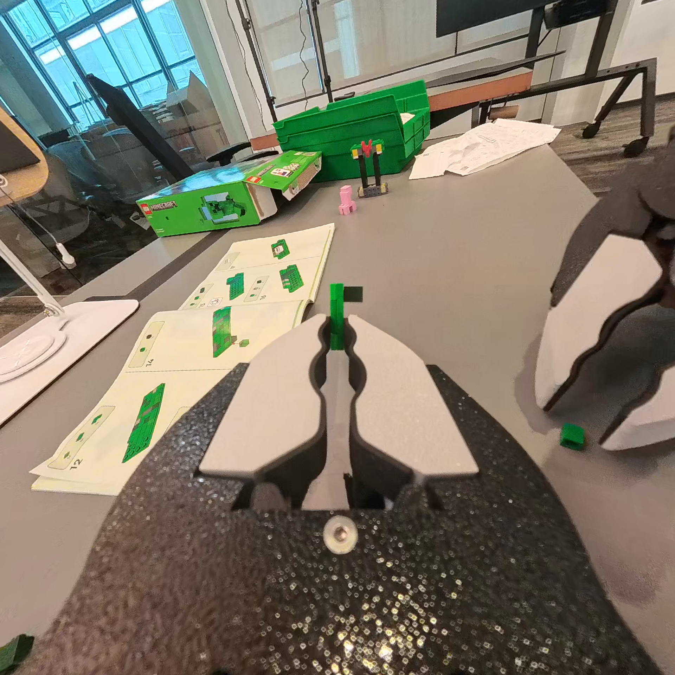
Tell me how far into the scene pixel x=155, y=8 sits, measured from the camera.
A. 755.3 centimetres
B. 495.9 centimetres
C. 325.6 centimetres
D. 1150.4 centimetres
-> C
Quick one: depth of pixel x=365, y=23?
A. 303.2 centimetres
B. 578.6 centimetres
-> A
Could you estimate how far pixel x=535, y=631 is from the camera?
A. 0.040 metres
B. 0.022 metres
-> A
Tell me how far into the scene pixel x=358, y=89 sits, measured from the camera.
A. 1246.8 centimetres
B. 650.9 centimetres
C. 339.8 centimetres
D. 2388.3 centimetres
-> C
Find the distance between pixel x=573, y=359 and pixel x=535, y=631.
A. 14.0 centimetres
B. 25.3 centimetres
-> A
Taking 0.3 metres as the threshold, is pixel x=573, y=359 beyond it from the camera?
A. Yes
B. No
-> B
